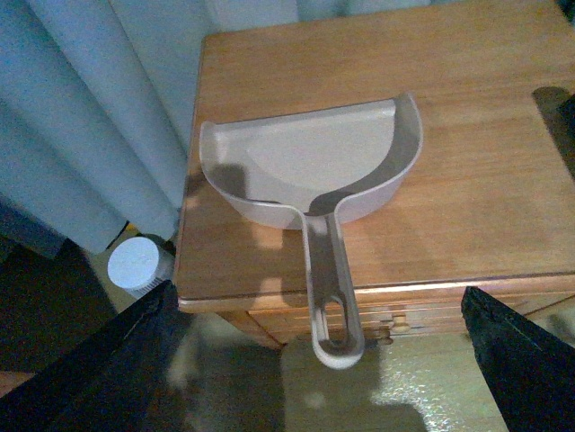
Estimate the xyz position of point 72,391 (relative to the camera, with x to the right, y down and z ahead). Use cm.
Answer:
(-3.7, 3.0, 6.2)

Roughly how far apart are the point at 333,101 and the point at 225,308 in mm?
265

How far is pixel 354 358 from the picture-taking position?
0.20m

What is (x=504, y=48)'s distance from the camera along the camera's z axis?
0.42 meters

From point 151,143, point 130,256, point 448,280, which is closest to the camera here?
point 448,280

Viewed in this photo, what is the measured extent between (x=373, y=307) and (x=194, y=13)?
1.470ft

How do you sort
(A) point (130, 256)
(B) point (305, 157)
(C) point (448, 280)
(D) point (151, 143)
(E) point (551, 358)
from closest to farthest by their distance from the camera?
(E) point (551, 358) < (C) point (448, 280) < (B) point (305, 157) < (D) point (151, 143) < (A) point (130, 256)

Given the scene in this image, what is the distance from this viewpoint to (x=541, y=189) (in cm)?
33.5

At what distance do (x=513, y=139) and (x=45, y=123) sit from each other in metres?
0.61

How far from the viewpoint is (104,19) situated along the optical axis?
1.387 ft

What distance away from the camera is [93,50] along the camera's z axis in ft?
1.40

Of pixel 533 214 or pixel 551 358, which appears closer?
pixel 551 358

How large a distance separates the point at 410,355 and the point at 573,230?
496mm

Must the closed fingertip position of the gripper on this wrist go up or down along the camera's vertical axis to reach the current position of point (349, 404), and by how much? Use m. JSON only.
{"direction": "down", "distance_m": 0.340}

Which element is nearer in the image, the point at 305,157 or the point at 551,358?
the point at 551,358

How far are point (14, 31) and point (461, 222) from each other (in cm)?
53.3

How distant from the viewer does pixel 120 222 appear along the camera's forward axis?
87.0 cm

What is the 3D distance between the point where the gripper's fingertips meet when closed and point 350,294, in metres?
0.14

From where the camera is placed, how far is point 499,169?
35.1 cm

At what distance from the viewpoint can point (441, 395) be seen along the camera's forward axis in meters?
0.69

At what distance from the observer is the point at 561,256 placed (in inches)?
11.99

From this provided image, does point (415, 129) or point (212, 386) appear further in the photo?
point (212, 386)

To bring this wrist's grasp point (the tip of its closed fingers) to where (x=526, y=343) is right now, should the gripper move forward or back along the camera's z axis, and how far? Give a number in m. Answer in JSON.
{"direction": "back", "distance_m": 0.024}

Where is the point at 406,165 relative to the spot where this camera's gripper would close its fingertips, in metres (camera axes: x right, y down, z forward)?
(0.099, -0.072, 0.223)

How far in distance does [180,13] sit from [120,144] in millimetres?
240

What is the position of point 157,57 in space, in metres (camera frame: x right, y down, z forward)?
(-0.194, -0.246, 0.535)

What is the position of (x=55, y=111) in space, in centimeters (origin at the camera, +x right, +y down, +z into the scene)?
(-33.0, -15.6, 50.5)
